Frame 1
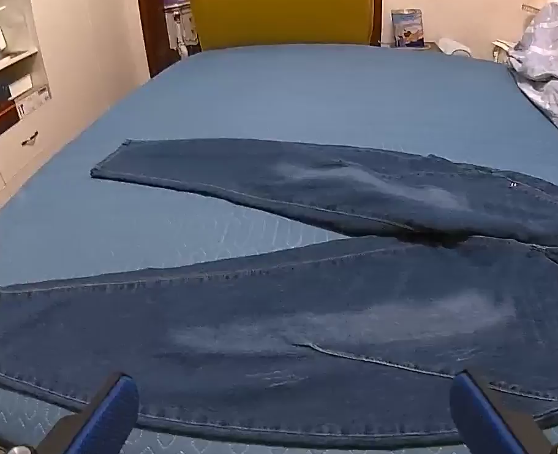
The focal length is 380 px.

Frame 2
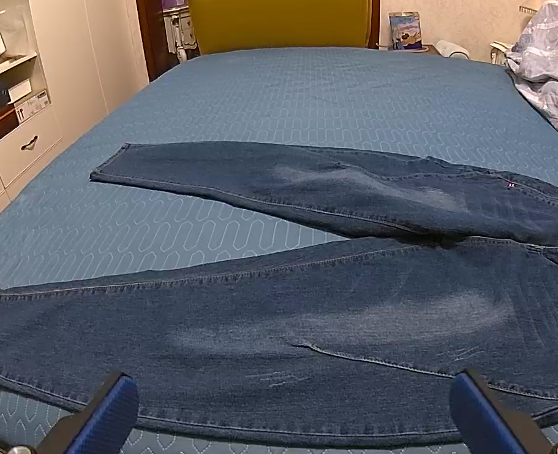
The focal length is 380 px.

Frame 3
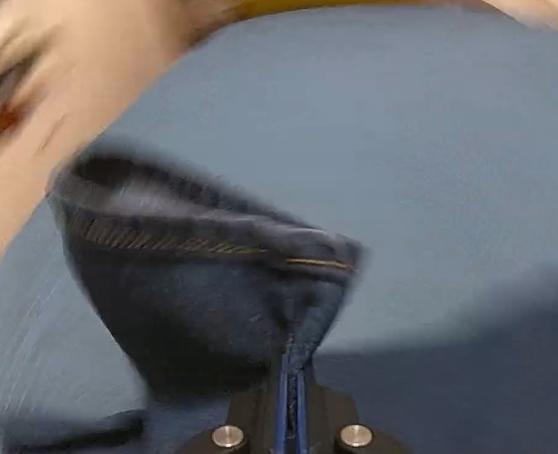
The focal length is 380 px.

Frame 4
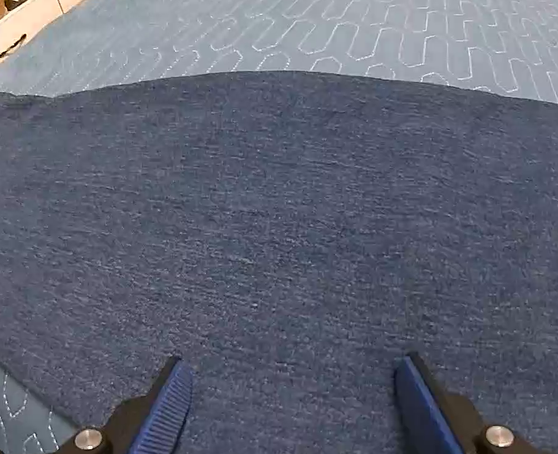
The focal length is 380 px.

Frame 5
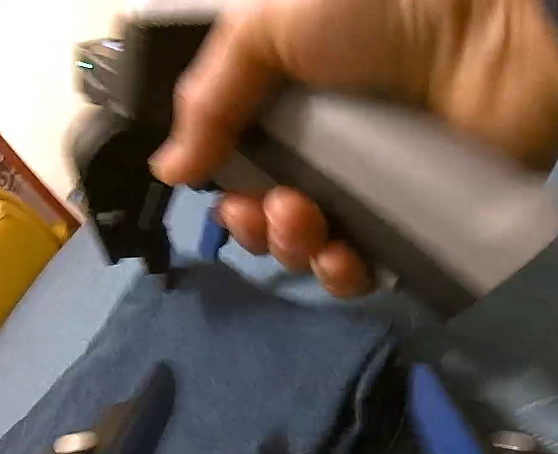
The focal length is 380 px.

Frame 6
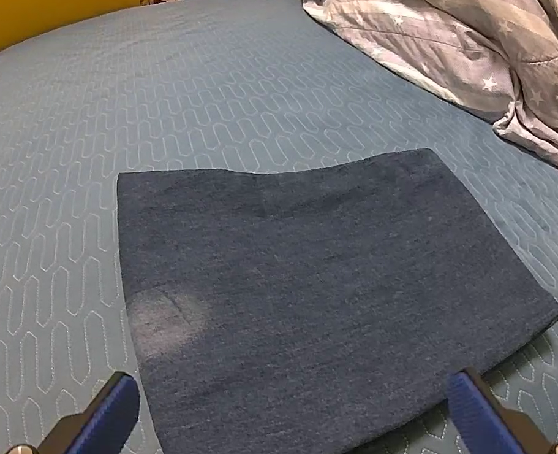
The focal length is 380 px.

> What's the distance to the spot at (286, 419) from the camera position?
Estimated at 0.212 m.
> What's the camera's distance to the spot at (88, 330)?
Its depth is about 0.289 m.
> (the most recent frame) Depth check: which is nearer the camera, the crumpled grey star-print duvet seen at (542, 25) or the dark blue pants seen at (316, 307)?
The dark blue pants, it seems.
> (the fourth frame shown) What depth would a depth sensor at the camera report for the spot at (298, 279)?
0.141 m.
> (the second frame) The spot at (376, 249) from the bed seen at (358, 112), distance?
That's roughly 0.585 m.
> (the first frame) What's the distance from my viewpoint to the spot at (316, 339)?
Roughly 0.381 m from the viewpoint.
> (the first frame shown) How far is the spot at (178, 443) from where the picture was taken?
It's roughly 0.302 m from the lens.
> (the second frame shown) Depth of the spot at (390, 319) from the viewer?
Estimated at 0.399 m.
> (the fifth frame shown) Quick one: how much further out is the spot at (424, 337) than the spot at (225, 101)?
0.079 m behind.
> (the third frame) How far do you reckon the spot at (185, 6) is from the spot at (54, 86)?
Approximately 1.288 m.
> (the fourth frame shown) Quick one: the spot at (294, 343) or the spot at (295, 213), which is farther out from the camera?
The spot at (295, 213) lies farther out.
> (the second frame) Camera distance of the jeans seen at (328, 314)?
0.412 m from the camera.
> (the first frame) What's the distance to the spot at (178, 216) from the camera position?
Around 0.586 m.
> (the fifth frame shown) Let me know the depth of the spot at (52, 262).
That's 1.387 m.
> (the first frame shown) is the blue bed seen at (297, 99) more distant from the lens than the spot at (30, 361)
yes
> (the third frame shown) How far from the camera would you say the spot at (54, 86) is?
The spot at (54, 86) sits about 1.383 m away.
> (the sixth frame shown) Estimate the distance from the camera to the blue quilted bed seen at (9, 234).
It's 0.375 m away.
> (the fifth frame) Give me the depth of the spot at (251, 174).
About 0.114 m.
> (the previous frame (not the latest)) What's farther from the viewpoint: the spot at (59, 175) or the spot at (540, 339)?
The spot at (59, 175) is further.
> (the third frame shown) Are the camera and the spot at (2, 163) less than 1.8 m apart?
yes
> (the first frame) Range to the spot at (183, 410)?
Looks like 0.322 m.
